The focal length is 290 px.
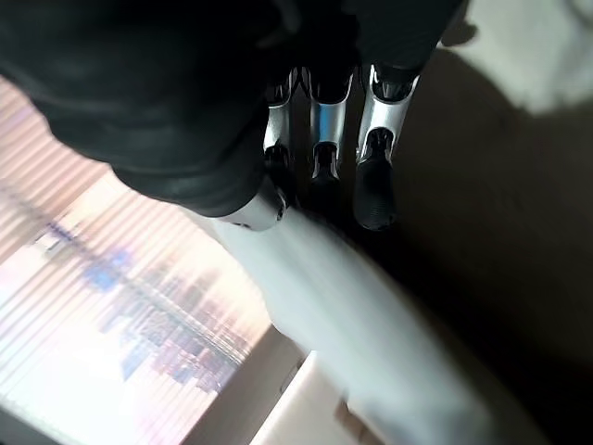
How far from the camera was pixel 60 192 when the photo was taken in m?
1.138

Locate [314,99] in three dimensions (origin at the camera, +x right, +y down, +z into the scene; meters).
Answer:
(0.013, -0.056, 0.121)

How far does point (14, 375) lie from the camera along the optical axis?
40.70 inches

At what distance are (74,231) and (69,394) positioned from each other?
2.002ft

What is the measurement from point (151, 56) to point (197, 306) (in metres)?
1.307

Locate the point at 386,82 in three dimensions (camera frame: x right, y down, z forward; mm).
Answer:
(38, -55, 106)

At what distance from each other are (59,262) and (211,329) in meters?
0.639

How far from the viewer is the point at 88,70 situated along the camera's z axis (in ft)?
0.163

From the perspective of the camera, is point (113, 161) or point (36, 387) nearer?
point (113, 161)

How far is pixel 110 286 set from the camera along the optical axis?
3.821 ft

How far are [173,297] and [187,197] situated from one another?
49.79 inches

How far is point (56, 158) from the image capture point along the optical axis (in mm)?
1142

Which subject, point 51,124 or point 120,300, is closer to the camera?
point 51,124

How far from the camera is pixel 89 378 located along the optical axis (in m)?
1.113

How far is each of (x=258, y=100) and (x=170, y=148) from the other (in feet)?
0.082

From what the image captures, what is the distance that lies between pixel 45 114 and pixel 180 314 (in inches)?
50.83

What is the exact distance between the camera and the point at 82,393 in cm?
110.1

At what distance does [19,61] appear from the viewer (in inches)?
1.93

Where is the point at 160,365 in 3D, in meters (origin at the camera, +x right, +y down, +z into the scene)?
(-0.499, 0.529, 1.201)

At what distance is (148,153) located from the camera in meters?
0.065

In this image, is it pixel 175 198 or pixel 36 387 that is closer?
pixel 175 198
